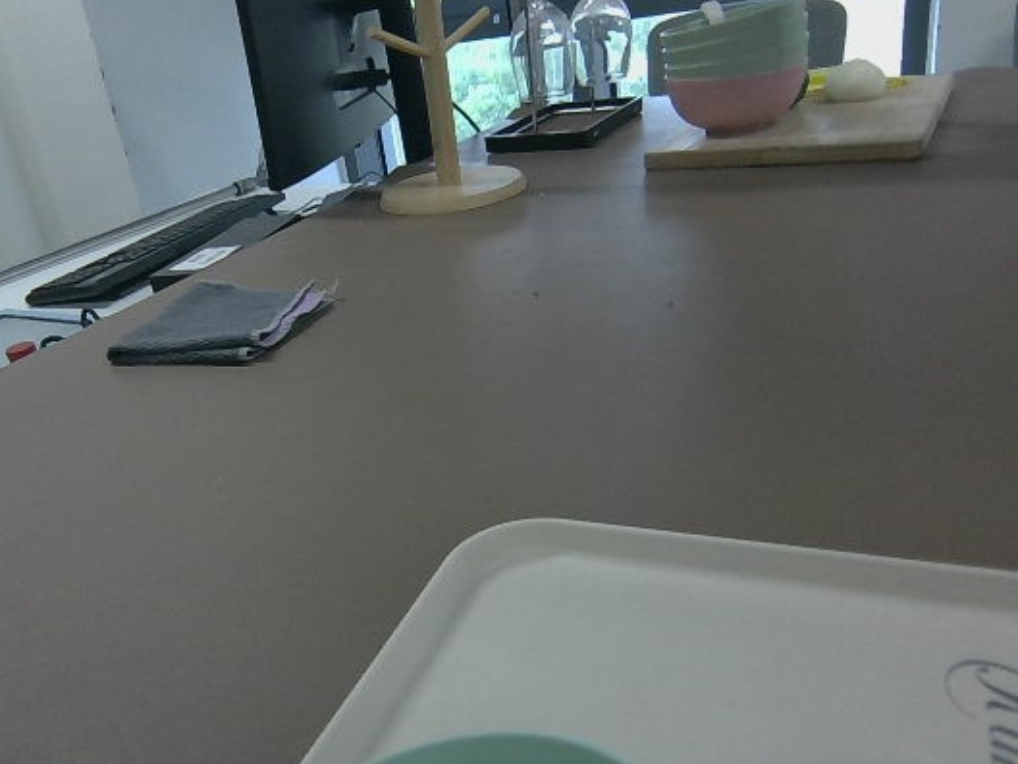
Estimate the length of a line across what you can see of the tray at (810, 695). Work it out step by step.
True size ≈ 17.2 cm
Opposite edges: (364, 674), (1002, 730)
Size in the image = √((1002 - 364)² + (730 - 674)²) = 640 px
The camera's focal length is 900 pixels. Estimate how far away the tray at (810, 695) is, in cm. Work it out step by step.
Depth = focal length · true size / size in the image = 900 · 17.2 / 640 = 24.2 cm
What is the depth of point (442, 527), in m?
0.366
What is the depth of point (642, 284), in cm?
58.6
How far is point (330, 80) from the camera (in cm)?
103.1
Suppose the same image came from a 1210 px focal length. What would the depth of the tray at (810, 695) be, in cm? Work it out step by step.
Depth = focal length · true size / size in the image = 1210 · 17.2 / 640 = 32.5 cm
